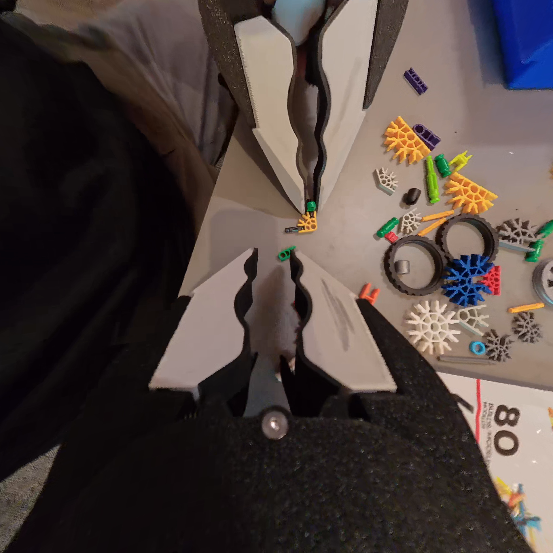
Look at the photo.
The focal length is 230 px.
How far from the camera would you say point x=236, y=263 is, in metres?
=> 0.117 m
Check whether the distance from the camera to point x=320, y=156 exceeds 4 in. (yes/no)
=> yes
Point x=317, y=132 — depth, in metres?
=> 0.136 m
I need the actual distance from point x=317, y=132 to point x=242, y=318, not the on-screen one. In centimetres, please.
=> 11.8 cm
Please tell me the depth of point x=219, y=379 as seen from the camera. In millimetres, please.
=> 65 mm
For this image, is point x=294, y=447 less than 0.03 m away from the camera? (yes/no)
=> no
